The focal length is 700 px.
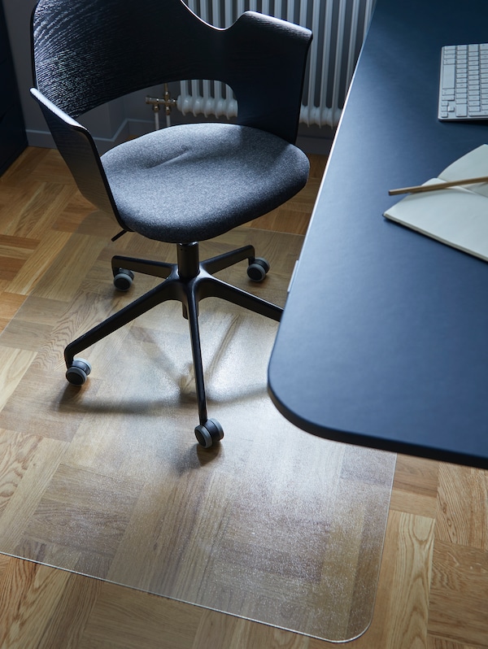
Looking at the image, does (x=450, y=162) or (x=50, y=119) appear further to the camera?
(x=50, y=119)

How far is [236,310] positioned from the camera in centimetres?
193

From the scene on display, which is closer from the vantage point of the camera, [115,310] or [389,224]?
[389,224]

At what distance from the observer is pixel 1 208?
2314mm

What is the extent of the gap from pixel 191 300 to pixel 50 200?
3.05ft

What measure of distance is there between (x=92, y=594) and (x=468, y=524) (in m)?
0.76

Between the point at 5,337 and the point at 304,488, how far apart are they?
0.89m

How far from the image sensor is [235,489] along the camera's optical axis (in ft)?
4.92

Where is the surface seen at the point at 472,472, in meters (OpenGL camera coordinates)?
(0.50, -0.33, -1.55)

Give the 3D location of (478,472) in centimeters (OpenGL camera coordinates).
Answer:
(52, -33, -154)

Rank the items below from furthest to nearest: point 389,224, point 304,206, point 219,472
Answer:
point 304,206 → point 219,472 → point 389,224

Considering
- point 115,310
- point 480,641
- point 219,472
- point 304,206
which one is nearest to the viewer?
point 480,641

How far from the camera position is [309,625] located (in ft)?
4.16

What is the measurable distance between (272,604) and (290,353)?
74 centimetres

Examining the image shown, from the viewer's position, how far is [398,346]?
75cm

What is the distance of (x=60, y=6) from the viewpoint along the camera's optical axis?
5.04 feet

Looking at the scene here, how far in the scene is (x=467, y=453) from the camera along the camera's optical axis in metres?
0.64

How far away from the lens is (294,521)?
1.44 metres

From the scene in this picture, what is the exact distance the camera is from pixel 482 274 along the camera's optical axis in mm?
858

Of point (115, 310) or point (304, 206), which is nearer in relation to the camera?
point (115, 310)

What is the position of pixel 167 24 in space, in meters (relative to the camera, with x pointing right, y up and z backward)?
(-0.18, 0.71, -1.67)

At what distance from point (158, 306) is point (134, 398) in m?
0.34

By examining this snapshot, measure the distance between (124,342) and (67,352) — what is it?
0.19 meters
